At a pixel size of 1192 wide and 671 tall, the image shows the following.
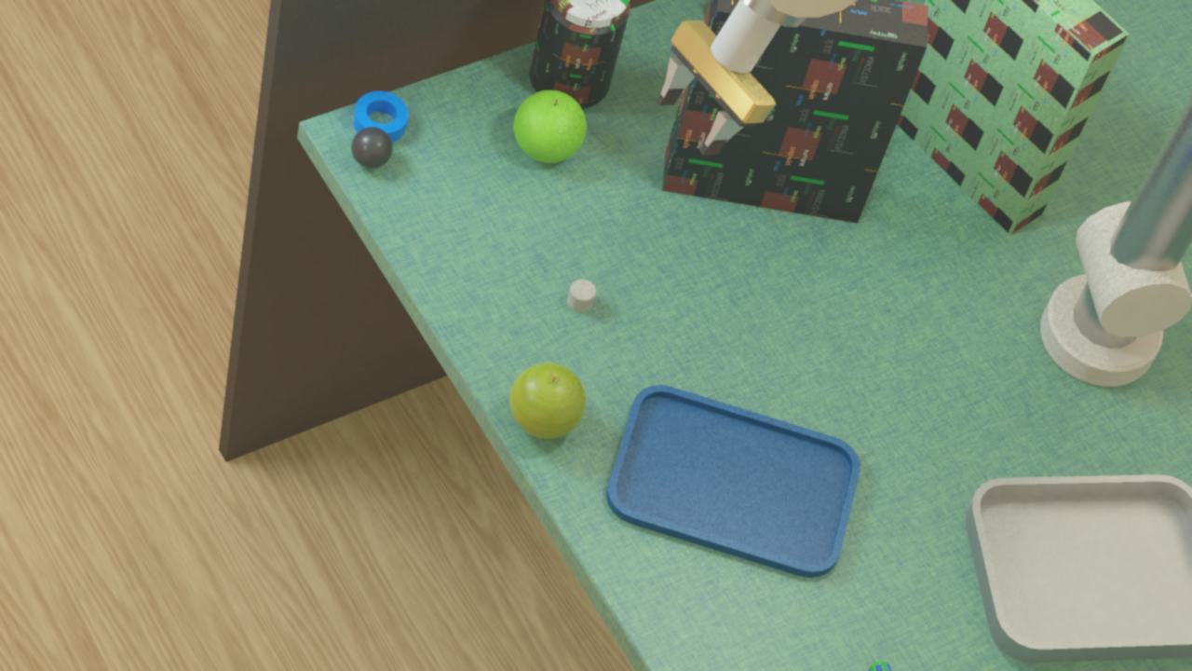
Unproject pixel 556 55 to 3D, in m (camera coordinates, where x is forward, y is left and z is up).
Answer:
(3.075, 0.041, 0.289)

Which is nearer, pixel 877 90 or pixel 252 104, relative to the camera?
pixel 877 90

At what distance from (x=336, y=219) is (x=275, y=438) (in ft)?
1.422

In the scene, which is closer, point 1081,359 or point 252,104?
point 1081,359

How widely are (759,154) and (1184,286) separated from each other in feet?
1.468

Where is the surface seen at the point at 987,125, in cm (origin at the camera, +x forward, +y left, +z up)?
(308.3, -40.6, 21.8)

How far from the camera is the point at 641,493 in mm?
2876

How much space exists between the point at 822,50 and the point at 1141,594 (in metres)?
0.615

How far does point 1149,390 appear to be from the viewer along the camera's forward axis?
305.6 cm

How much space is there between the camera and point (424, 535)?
143.97 inches

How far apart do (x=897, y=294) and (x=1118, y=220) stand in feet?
0.812

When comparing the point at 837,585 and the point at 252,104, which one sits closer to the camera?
the point at 837,585

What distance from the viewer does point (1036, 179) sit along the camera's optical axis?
3.065m

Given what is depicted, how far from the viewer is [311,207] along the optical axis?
3.308 meters

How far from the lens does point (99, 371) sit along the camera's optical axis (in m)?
3.715

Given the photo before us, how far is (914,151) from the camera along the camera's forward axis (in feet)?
10.456

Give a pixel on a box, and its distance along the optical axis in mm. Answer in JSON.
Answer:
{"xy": [1009, 95], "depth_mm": 3032}

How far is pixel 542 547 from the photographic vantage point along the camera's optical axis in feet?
12.057
